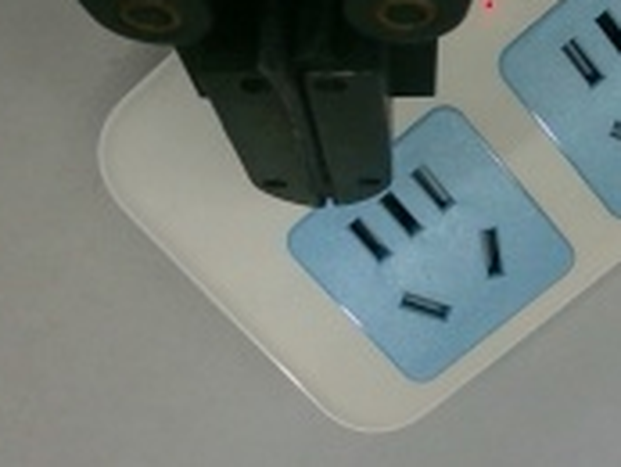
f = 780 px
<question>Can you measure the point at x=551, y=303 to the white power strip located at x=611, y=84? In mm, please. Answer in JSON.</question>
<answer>{"estimate_mm": 37}</answer>
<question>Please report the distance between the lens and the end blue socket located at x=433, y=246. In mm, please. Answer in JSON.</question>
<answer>{"estimate_mm": 124}</answer>
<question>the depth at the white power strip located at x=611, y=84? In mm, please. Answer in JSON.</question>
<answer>{"estimate_mm": 115}</answer>
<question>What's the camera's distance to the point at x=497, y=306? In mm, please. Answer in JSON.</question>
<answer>{"estimate_mm": 127}</answer>
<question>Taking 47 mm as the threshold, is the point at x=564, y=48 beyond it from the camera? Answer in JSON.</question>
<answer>{"estimate": true}</answer>
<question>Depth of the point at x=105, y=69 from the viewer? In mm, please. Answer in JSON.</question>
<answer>{"estimate_mm": 150}</answer>
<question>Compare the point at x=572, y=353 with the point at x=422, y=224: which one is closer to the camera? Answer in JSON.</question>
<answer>{"estimate": "point at x=422, y=224"}</answer>
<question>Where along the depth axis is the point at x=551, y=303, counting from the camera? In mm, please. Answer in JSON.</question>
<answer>{"estimate_mm": 127}</answer>
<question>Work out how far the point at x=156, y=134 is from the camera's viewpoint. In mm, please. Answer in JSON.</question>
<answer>{"estimate_mm": 122}</answer>
